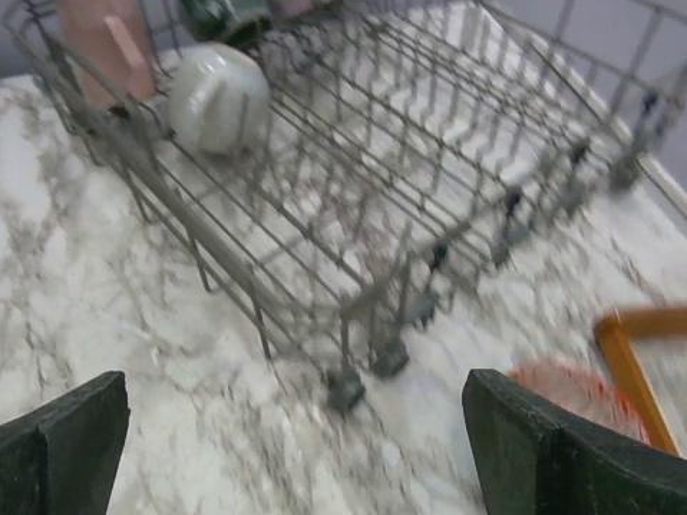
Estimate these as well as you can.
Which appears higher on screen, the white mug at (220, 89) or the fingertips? the white mug at (220, 89)
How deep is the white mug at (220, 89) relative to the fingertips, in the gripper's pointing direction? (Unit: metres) approximately 0.412 m
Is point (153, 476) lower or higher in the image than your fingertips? lower
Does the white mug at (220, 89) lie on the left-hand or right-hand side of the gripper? left
